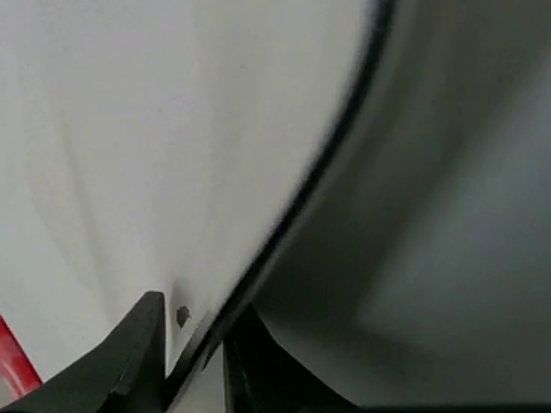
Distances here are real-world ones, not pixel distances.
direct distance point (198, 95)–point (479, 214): 69 mm
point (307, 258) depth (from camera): 124 mm
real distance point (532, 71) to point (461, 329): 44 mm
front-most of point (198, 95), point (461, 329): point (461, 329)
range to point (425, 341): 107 mm
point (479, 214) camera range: 90 mm
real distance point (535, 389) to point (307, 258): 48 mm
